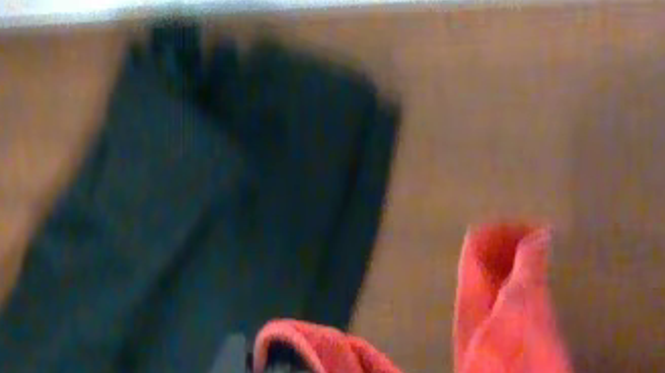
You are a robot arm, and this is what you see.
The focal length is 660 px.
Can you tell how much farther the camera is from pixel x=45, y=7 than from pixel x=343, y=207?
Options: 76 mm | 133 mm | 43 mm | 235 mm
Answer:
43 mm
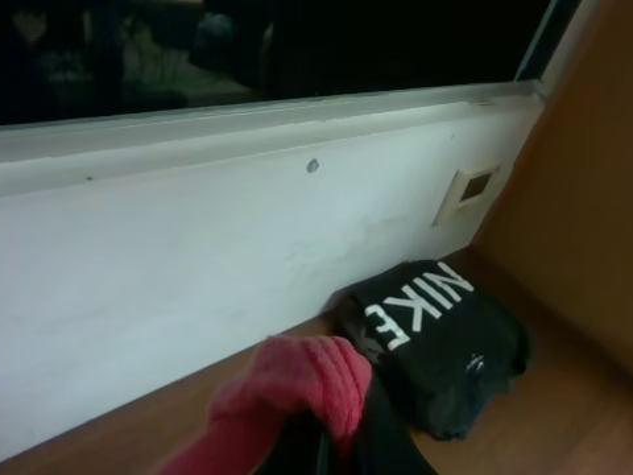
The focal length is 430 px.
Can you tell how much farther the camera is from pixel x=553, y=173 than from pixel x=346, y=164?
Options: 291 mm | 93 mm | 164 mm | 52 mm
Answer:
291 mm
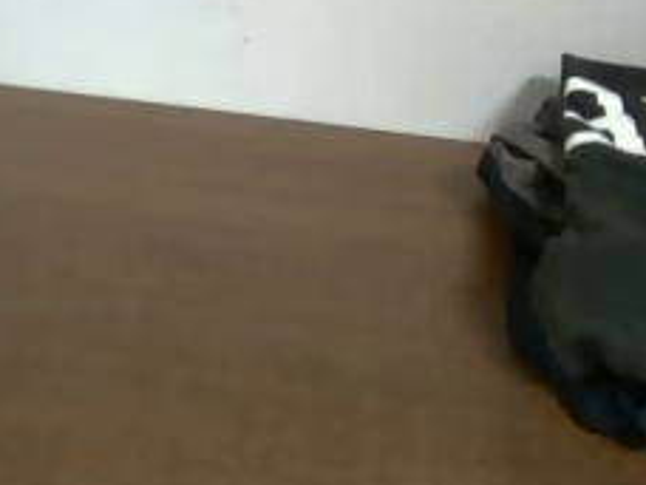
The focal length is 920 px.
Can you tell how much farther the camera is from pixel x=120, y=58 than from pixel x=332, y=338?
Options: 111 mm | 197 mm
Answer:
197 mm
